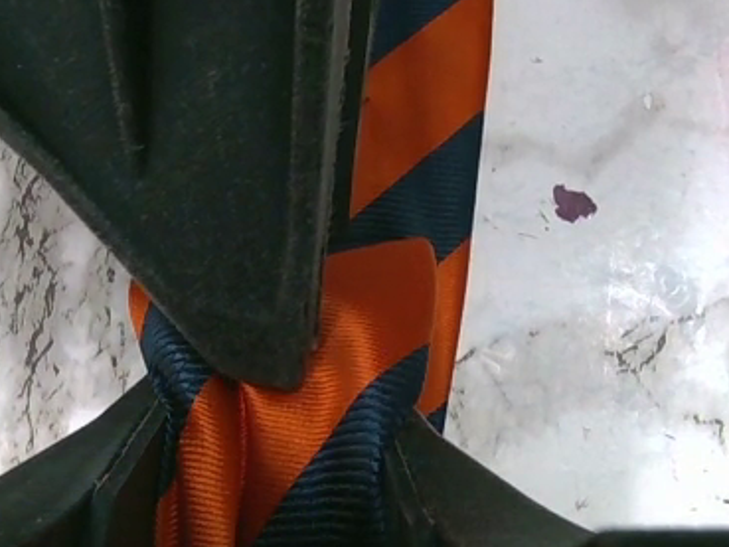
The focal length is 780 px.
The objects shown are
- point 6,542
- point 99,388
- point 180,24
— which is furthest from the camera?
point 99,388

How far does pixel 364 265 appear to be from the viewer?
12.2 cm

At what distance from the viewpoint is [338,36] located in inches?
3.18

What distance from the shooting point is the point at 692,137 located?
0.568ft

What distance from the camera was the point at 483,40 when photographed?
0.582 feet

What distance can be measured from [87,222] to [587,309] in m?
0.107

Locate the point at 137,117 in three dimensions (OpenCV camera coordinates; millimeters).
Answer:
(-27, -18, 90)

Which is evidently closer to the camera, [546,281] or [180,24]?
[180,24]

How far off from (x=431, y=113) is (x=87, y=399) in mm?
97

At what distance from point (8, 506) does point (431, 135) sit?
4.68 inches

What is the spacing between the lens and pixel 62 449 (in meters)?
0.097

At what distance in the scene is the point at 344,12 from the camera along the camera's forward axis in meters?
0.081

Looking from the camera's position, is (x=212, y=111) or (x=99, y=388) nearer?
(x=212, y=111)

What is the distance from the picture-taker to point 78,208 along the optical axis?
0.098 m

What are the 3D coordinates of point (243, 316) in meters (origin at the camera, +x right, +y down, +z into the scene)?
(-0.016, 0.006, 0.101)

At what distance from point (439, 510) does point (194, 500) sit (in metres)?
0.039

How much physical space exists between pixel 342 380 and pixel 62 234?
96 mm

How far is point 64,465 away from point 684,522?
122mm

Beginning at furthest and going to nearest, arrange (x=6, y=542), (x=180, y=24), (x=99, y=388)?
(x=99, y=388) > (x=180, y=24) > (x=6, y=542)

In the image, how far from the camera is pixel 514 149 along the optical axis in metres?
0.173

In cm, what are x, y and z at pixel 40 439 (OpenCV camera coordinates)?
(-7.0, 3.6, 16.2)

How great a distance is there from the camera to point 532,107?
0.576 feet

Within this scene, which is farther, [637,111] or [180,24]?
[637,111]
